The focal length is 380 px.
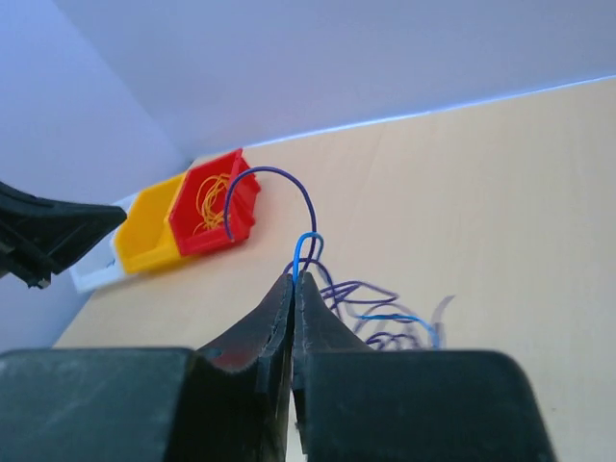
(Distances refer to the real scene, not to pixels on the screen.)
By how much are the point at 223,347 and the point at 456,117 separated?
61.1 centimetres

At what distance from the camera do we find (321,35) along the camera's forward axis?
611mm

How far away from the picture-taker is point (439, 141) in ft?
1.887

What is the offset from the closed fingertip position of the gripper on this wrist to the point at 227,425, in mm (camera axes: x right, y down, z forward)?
(-5, 4, -103)

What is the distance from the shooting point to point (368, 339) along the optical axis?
40.5cm

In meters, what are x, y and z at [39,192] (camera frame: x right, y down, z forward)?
(-0.505, -0.078, 0.704)

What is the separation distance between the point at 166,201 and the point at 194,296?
26.1 cm

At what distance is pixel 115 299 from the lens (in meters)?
0.677

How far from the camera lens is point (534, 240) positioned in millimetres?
397

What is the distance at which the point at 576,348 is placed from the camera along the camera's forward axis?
0.314 m

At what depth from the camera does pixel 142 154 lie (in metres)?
0.889

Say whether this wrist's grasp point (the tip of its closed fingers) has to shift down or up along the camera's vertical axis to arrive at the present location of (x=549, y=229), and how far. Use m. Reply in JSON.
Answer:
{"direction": "up", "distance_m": 0.024}

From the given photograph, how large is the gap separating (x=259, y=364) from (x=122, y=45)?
2.937 feet

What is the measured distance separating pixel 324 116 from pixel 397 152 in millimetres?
199

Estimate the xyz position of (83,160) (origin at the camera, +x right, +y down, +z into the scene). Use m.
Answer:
(-0.464, -0.151, 0.772)

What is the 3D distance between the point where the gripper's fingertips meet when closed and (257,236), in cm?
47.4

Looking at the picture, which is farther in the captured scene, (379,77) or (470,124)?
(379,77)

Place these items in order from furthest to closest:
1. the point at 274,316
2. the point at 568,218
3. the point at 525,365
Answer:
1. the point at 568,218
2. the point at 525,365
3. the point at 274,316

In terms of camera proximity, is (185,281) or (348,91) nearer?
(185,281)

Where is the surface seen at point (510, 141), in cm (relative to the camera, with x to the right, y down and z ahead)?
(27.1, -12.5, 50.9)

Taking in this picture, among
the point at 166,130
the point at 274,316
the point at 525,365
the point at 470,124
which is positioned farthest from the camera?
the point at 166,130

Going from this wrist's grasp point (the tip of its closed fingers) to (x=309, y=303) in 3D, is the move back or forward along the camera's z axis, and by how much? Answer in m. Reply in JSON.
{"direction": "back", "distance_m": 0.041}

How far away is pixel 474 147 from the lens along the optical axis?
0.532m

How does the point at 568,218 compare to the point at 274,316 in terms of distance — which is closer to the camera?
the point at 274,316

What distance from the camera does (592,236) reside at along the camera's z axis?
1.219 ft

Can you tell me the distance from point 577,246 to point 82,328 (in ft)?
2.432

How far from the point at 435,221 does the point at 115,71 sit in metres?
0.769
